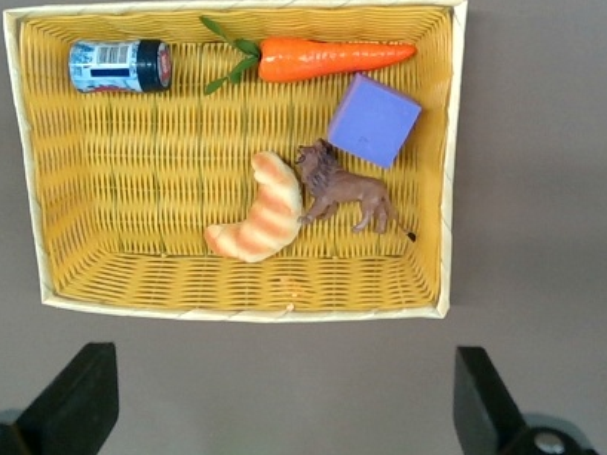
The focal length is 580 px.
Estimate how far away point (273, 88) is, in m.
0.549
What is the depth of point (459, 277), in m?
0.589
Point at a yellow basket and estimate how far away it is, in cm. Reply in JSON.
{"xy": [129, 171], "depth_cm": 57.3}
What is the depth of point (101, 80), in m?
0.503
